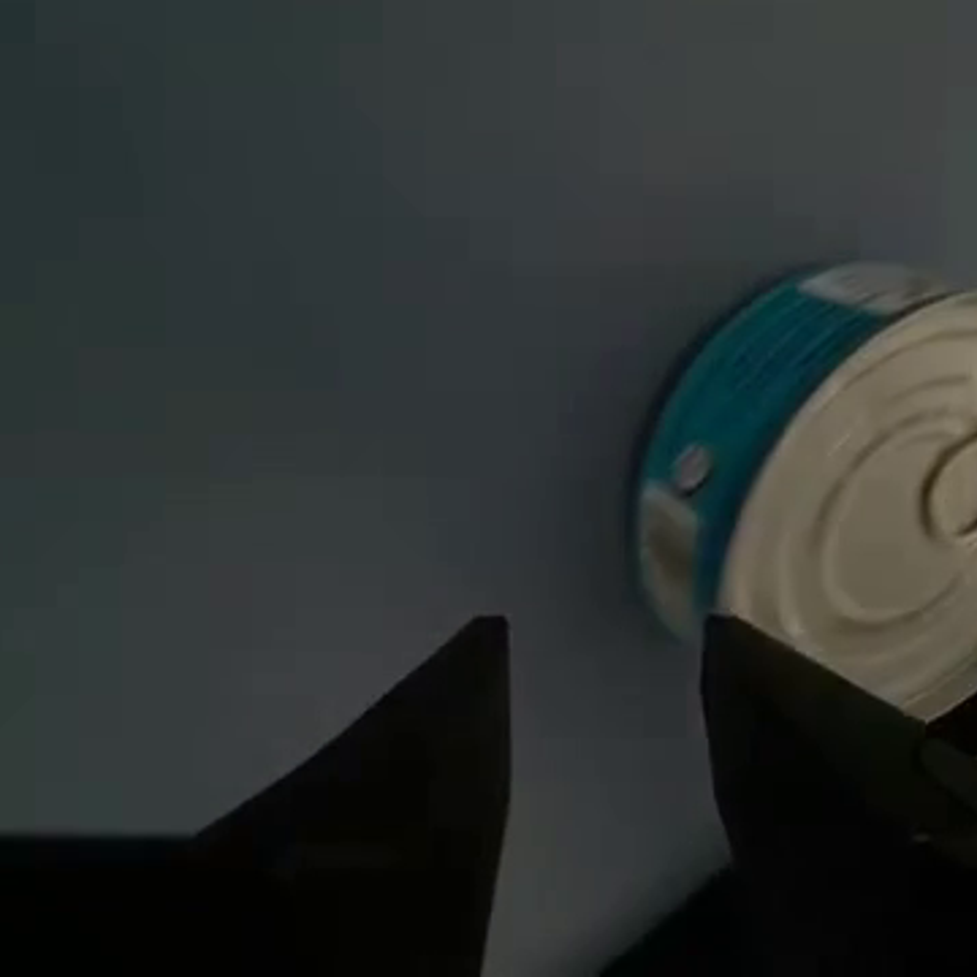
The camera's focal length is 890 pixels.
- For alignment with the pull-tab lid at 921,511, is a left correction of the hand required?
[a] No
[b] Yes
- a
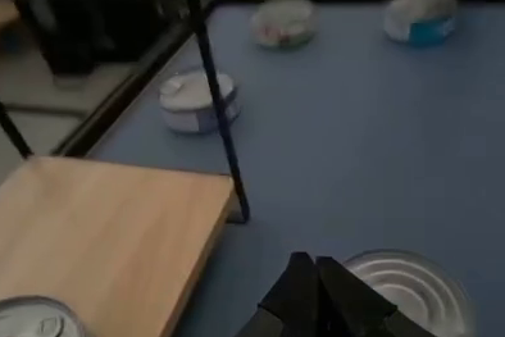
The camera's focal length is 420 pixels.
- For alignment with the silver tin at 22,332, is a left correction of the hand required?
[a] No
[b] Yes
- b
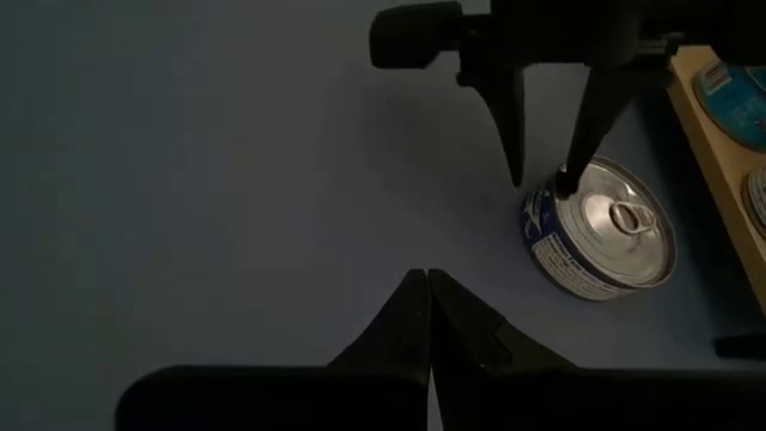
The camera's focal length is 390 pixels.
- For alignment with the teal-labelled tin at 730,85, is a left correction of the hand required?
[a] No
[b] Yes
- a
